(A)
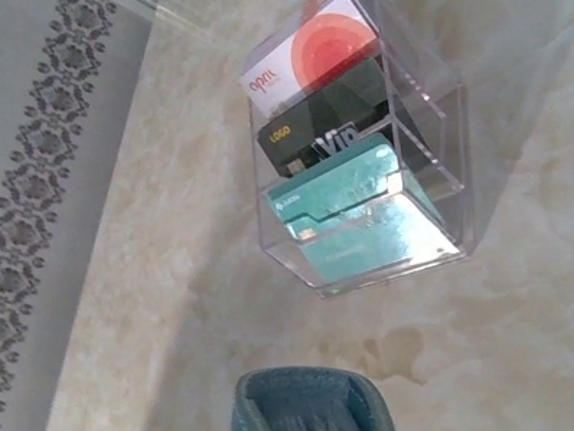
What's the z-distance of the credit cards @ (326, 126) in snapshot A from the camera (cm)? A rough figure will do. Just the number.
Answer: 29
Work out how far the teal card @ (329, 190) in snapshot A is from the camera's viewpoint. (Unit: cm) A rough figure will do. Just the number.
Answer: 28
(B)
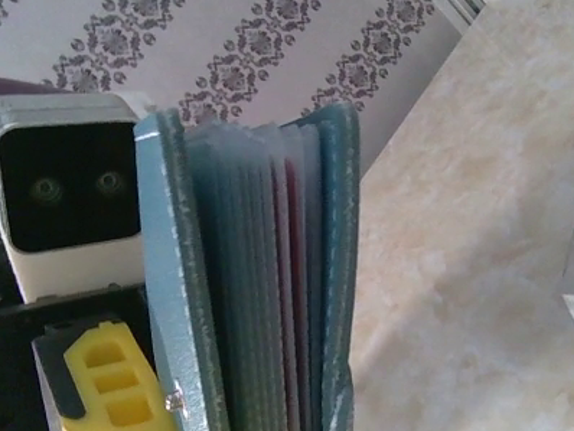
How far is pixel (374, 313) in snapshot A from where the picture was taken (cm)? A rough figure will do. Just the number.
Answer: 29
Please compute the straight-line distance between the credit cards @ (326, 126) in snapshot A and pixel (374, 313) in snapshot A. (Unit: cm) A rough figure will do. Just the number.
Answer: 10
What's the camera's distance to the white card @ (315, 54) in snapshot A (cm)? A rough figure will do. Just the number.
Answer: 28
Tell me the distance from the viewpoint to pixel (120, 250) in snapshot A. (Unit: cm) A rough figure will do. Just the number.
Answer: 62
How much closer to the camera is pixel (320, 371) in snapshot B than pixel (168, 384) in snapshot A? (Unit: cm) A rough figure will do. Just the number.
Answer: 36
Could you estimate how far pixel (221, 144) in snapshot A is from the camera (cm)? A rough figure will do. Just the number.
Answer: 50
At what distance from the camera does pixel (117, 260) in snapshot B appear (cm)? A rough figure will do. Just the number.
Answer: 20
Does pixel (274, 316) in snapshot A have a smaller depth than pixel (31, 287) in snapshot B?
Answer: No
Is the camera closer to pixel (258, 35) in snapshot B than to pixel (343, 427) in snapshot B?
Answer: No
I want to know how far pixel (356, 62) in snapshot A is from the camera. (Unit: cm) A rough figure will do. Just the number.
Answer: 26
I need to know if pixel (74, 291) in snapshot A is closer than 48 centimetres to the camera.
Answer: No
